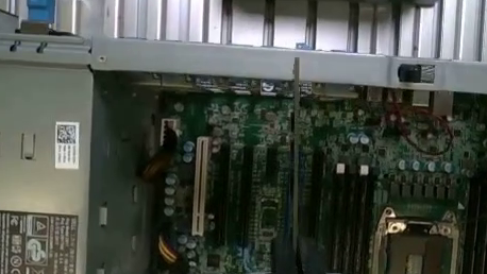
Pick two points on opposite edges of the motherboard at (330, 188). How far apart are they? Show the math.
Physical size ~ 27.6 cm
Endpoints: (161, 185), (467, 192)
Apparent size = sqrt((467 - 161)**2 + (192 - 185)**2) = 306 px
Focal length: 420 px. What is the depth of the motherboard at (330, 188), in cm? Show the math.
Distance from the camera = focal length * physical size / apparent size = 420 * 27.6 / 306 = 37.9 cm
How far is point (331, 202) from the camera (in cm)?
37.5
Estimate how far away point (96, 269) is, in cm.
25.1
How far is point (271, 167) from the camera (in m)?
0.37
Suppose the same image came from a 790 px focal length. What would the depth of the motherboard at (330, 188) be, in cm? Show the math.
Distance from the camera = focal length * physical size / apparent size = 790 * 27.6 / 306 = 71.3 cm
